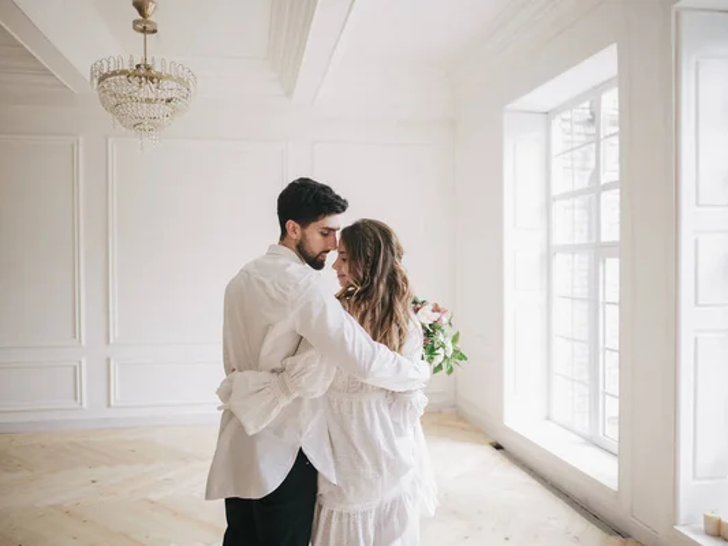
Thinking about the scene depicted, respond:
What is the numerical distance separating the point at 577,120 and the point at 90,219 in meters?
3.91

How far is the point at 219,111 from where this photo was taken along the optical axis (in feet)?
16.9

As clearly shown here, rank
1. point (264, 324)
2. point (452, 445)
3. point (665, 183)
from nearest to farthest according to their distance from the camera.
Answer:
point (264, 324) < point (665, 183) < point (452, 445)

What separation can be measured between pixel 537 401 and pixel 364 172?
2.46 metres

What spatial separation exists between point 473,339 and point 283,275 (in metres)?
3.48

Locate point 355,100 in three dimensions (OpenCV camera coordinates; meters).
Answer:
(-0.07, -1.54, 5.30)

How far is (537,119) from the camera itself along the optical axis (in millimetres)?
4439

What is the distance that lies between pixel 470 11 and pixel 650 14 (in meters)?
1.48

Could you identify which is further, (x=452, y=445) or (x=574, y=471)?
(x=452, y=445)

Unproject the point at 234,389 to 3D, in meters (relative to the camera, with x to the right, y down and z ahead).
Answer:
(-0.39, 0.35, 1.78)

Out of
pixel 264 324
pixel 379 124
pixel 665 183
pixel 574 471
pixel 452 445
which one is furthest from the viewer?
pixel 379 124

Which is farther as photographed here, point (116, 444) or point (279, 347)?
point (116, 444)

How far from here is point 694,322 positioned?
2.64 m

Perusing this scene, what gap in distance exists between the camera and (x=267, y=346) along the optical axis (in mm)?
1822

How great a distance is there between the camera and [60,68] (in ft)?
13.6

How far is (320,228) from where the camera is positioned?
1968mm

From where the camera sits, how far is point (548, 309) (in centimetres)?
446

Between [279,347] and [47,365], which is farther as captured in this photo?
[47,365]

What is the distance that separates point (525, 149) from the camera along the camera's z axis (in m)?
4.43

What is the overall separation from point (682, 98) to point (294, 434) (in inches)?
84.6

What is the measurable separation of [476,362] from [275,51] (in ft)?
9.73

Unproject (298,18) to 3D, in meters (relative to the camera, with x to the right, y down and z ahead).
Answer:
(-0.41, -1.60, 3.75)

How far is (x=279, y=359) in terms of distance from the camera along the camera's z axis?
184 centimetres
